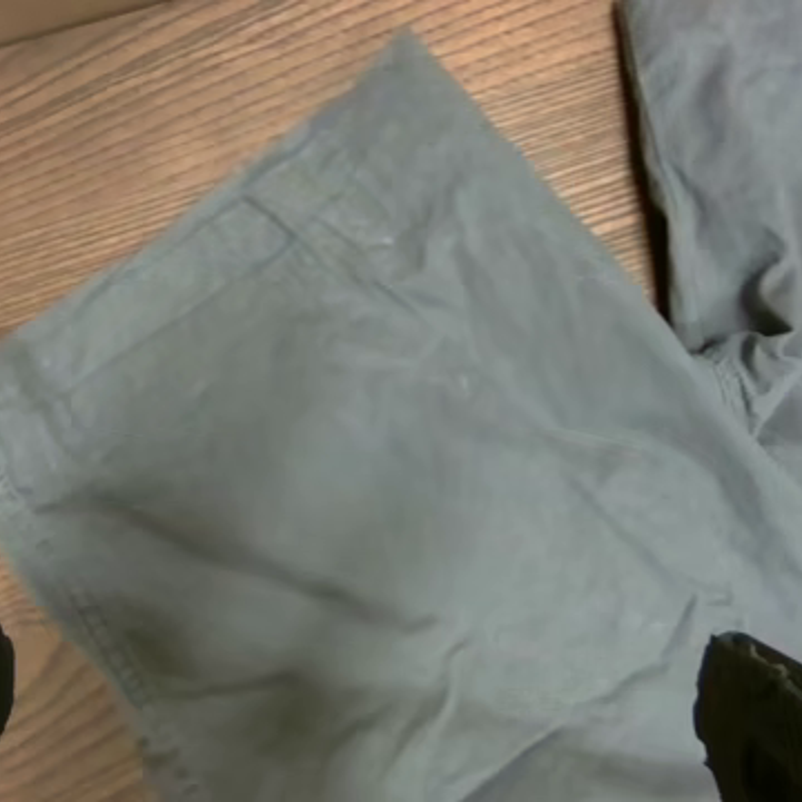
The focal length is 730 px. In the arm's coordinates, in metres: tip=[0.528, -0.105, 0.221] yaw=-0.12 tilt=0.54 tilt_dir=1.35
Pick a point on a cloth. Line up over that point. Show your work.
Cloth: at (384, 497)
Where the gripper would land: (326, 521)
Offset right in the image: about 0.025 m
Offset up in the image: about 0.010 m
Image right, in the arm's axes = (cos(yaw), sin(yaw)) = (cos(-0.12), sin(-0.12)) = (0.993, -0.120)
Image up, in the arm's axes = (-sin(yaw), cos(yaw)) = (0.120, 0.993)
Move = offset right * image right + offset up * image up = 0.025 * (0.993, -0.120) + 0.010 * (0.120, 0.993) = (0.026, 0.007) m
Goal = tip + move = (0.528, -0.105) + (0.026, 0.007) = (0.554, -0.098) m
Distance to move = sqrt(0.026^2 + 0.007^2) = 0.027 m
Lined up to begin with (within 0.02 m)? 0.027 >= 0.02, so no
